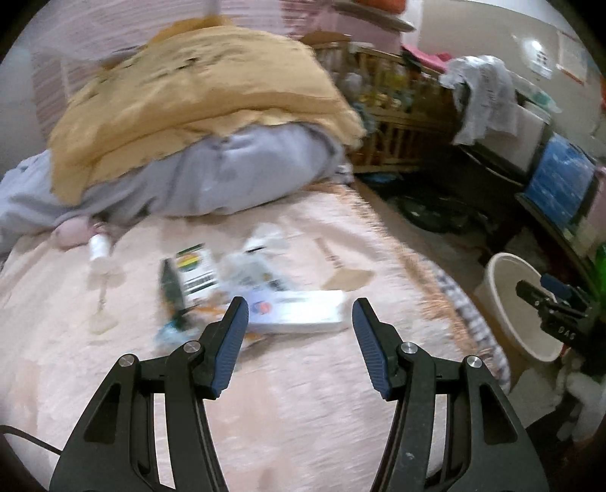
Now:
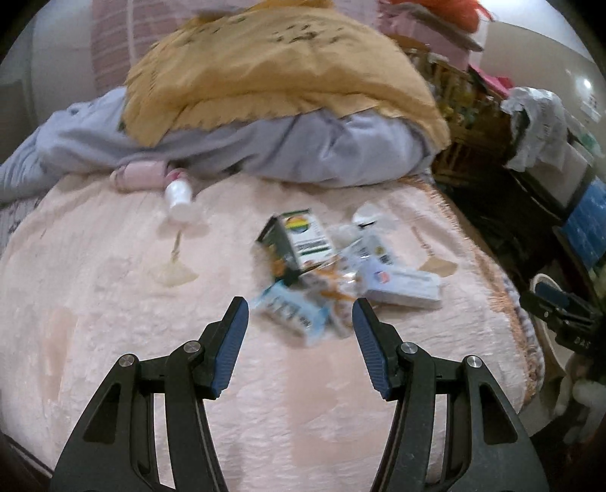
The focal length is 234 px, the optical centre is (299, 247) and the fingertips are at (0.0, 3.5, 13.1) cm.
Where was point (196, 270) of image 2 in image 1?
[116, 317]
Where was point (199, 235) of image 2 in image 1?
[119, 283]
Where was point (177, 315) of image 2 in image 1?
[104, 359]
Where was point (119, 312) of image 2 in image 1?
[67, 360]
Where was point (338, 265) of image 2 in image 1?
[219, 300]
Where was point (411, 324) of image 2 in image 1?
[307, 352]
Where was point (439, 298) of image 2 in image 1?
[341, 318]
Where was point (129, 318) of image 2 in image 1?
[74, 365]
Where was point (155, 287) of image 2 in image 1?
[89, 335]
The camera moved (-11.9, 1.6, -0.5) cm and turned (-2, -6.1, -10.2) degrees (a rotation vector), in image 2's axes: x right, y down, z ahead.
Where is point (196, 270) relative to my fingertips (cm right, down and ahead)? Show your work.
Same point in image 1: (116, 317)
Lens distortion: too large to triangulate
Depth ~ 29.3 cm
Right of the camera ~ -14.0 cm
Down from the camera ~ 3.2 cm
Offset = (right, down, depth) - fingertips = (-14.0, 3.2, 29.3) - (0.0, 3.5, 13.1) = (-14.0, -0.3, 16.2) cm
Is that point where the fingertips would close? no
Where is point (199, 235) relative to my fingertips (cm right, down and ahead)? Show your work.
Same point in image 1: (119, 283)
Lens distortion: too large to triangulate
Depth ~ 33.7 cm
Right of the camera ~ -15.5 cm
Down from the camera ~ -1.9 cm
Offset = (right, down, depth) - fingertips = (-15.5, -1.9, 33.7) - (0.0, 3.5, 13.1) = (-15.5, -5.4, 20.6) cm
Is that point where the fingertips would close? no
